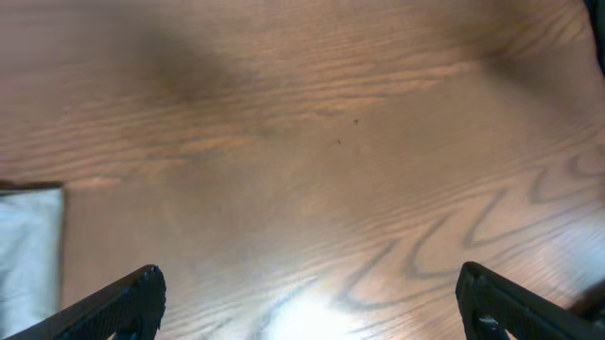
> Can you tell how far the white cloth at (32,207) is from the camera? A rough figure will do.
11 inches
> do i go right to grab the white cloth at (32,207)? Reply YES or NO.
NO
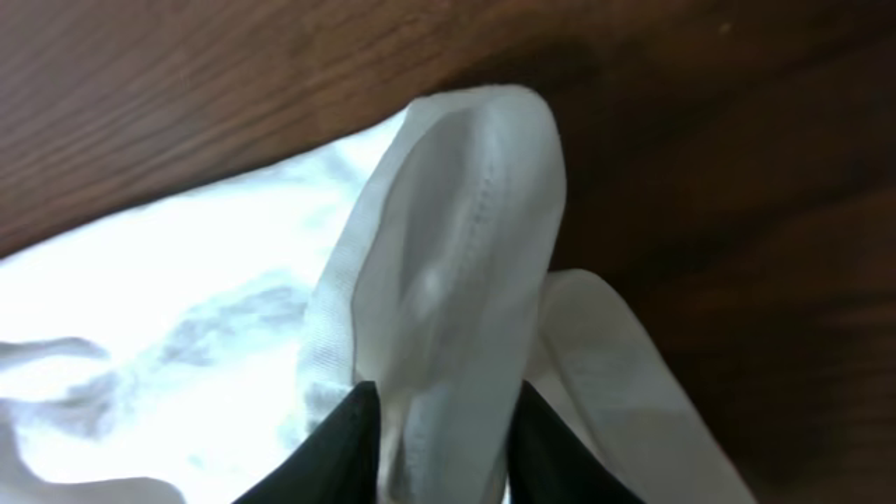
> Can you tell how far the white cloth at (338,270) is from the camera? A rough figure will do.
5 inches
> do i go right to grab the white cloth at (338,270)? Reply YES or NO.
NO
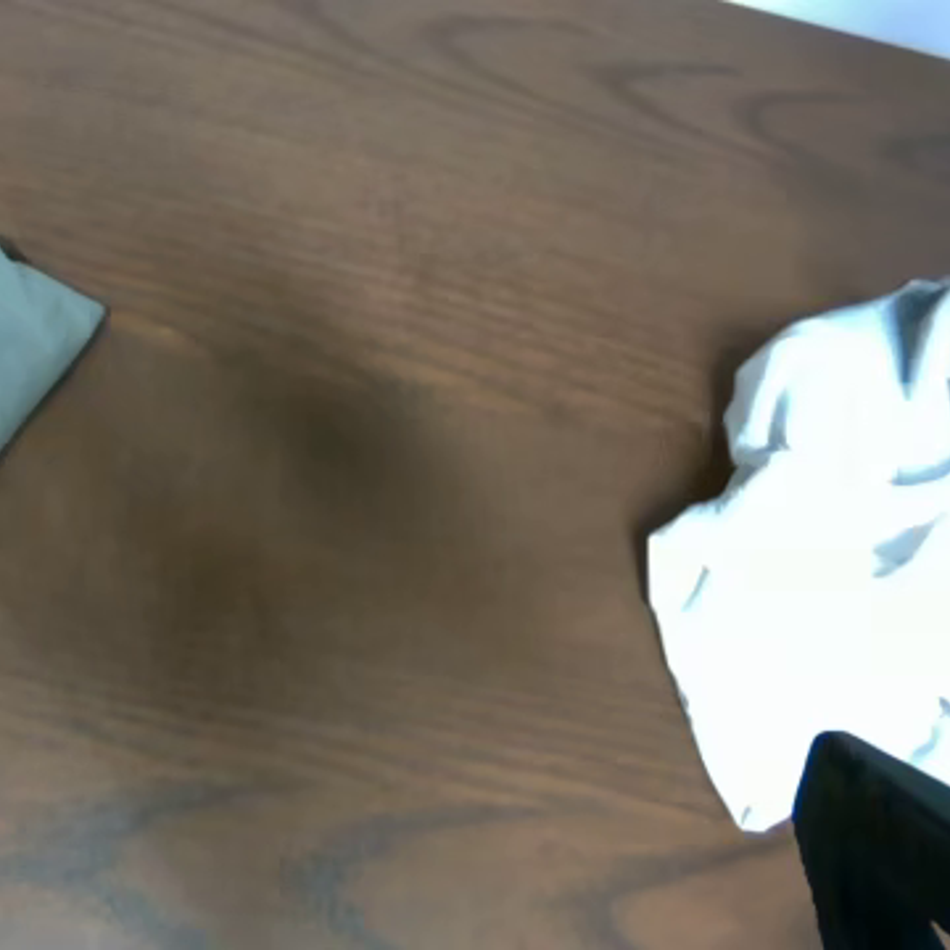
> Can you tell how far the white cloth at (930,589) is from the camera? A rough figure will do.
13 inches
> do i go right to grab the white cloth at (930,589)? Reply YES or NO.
YES
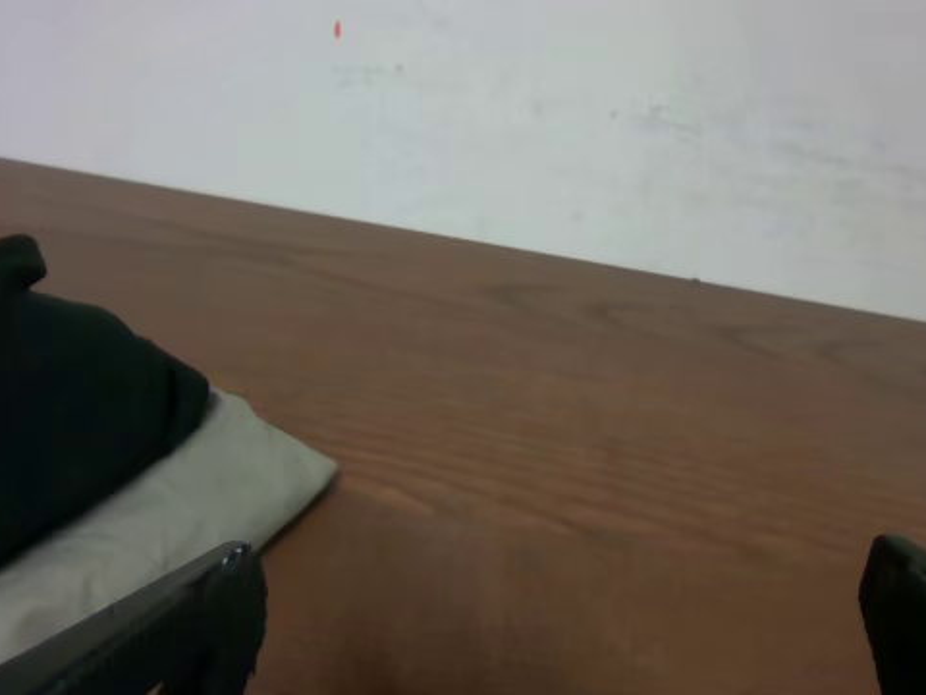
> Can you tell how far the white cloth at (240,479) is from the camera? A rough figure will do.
11 inches
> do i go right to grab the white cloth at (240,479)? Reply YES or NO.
NO
